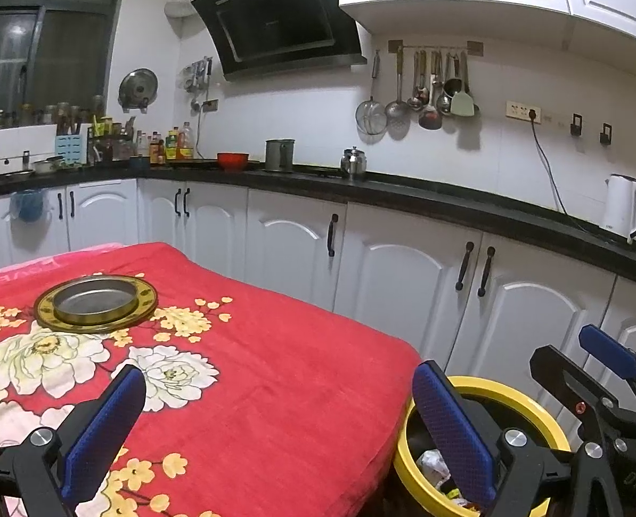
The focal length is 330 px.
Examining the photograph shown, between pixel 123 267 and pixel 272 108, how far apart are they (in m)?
1.400

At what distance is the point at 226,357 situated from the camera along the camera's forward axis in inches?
13.75

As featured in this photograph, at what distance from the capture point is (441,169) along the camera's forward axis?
1.280m

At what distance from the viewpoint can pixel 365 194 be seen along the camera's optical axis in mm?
885

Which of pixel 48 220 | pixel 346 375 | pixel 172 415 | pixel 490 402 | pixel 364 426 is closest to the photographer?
pixel 172 415

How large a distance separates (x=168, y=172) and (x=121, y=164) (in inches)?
24.66

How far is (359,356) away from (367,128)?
1.244 meters

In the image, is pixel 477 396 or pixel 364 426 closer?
pixel 364 426

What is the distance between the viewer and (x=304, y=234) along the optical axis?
1029mm

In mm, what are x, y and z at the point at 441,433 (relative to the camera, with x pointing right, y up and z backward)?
(40, -53, -87)

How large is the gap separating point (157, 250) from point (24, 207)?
97.9 centimetres

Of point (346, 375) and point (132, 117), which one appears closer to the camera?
point (346, 375)

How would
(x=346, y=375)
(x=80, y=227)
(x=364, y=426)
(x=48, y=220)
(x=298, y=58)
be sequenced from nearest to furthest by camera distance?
(x=364, y=426)
(x=346, y=375)
(x=48, y=220)
(x=80, y=227)
(x=298, y=58)

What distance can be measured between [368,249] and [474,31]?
3.508 feet

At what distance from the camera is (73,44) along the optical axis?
4.482 ft

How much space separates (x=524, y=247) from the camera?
2.242ft

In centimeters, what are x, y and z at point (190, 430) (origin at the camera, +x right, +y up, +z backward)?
(-10.4, -14.5, -23.4)

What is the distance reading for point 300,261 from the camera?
105.9 centimetres

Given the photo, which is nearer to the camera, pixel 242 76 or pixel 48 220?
pixel 48 220

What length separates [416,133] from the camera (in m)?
1.301

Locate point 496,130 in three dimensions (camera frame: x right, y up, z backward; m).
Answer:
(0.732, 0.516, -1.112)

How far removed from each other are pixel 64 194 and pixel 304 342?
1.457 meters

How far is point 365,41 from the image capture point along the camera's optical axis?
1.302m
